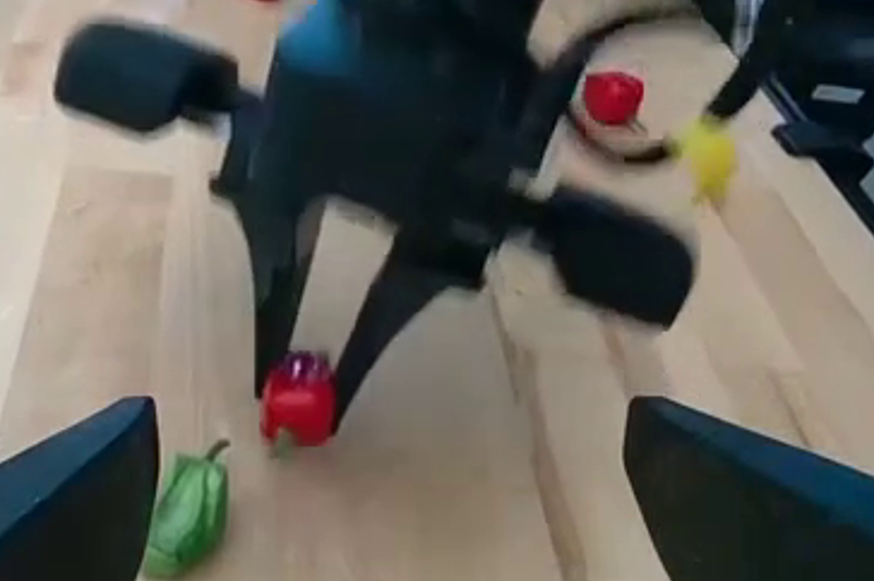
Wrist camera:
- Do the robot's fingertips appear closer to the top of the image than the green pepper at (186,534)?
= yes
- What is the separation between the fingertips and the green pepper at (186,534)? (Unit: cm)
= 13.4
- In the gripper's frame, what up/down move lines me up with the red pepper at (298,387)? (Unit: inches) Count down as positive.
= 2.0
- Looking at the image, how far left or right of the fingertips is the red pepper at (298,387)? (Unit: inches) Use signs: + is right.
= -0.7
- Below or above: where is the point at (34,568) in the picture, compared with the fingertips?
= below
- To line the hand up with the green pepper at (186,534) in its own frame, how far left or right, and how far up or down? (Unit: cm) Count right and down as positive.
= -5.0, 8.3
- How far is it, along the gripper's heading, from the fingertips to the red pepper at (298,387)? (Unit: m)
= 0.125
